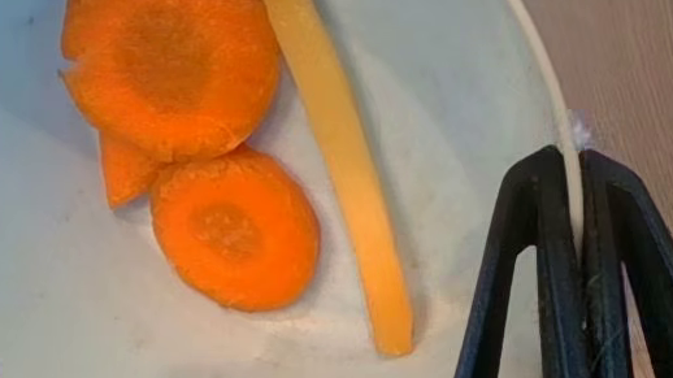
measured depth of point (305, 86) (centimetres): 16
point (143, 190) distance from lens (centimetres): 19
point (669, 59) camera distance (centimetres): 63
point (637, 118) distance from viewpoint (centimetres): 61
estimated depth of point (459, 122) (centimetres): 16
